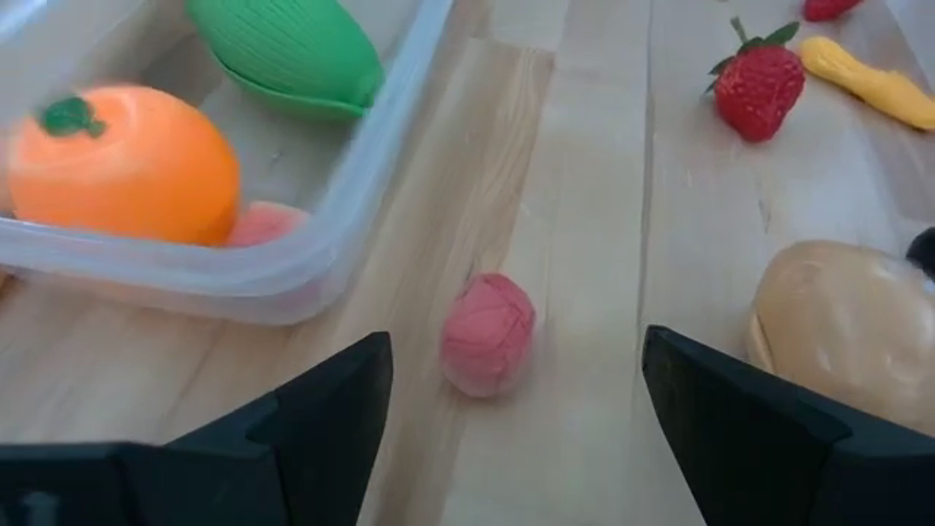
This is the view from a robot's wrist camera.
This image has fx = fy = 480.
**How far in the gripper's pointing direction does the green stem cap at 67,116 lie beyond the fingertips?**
2.7 cm or so.

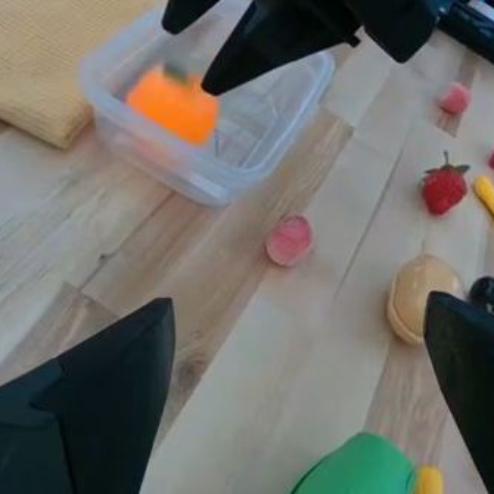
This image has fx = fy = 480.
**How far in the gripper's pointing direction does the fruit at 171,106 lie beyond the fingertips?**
18.4 cm or so.

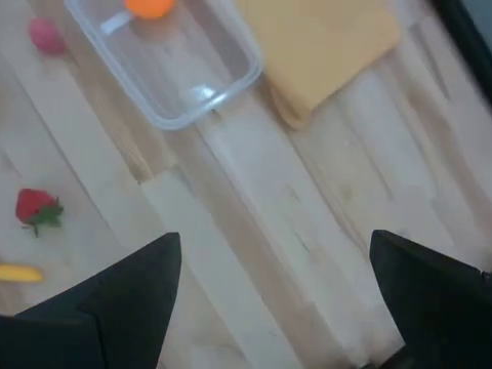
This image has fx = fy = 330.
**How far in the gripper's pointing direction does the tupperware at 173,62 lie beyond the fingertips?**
26.8 cm or so.

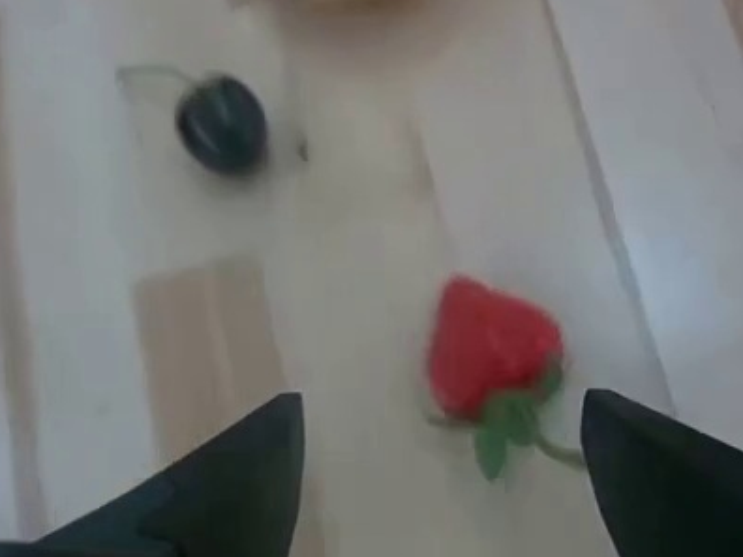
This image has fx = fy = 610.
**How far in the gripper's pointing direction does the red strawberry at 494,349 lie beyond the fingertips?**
2.4 cm or so.

